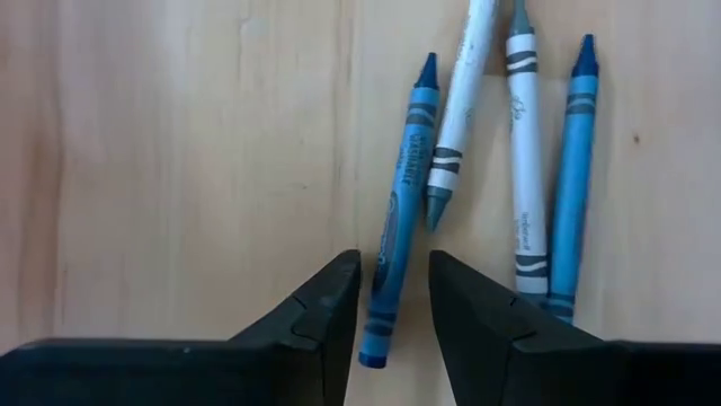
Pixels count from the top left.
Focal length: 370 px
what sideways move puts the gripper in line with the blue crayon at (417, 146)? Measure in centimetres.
right: 0.5 cm
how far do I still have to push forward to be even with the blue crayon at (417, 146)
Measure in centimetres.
0.6 cm
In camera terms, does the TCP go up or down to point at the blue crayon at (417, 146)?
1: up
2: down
1: up
